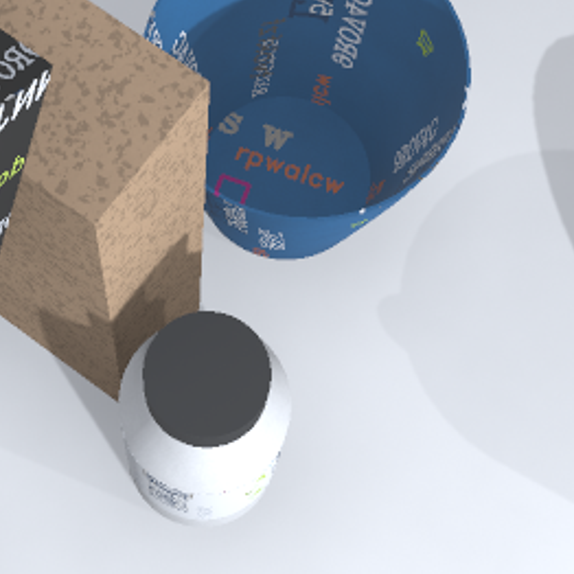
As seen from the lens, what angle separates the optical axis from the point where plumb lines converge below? 17 degrees
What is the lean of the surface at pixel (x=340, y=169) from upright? 90 degrees
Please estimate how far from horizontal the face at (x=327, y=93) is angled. 77 degrees
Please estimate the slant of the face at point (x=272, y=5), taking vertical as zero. 11 degrees
